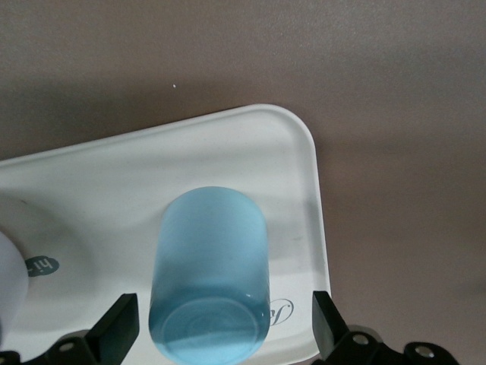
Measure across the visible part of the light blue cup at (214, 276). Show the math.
Physical span ~ 5.7 cm
Opposite edges: (153, 276), (268, 276)
Span in pixels = 268 - 153 = 115 px
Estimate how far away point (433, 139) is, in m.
0.200
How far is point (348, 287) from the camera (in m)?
0.243
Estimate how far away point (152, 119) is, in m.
0.177
